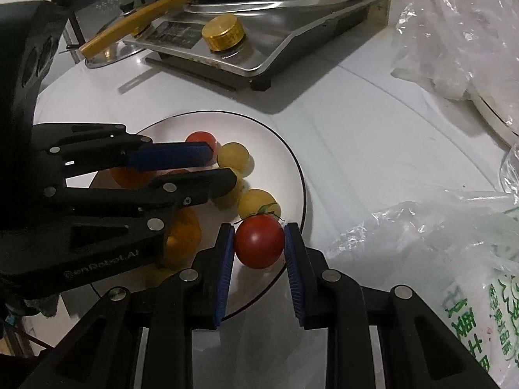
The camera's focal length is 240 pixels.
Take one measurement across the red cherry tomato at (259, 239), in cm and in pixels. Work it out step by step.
Actual size ~ 2.8 cm
Opposite edges: (259, 214), (259, 269)
Apparent size = 269 - 214 = 55 px
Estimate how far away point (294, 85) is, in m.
0.28
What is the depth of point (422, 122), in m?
0.22
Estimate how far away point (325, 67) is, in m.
0.30
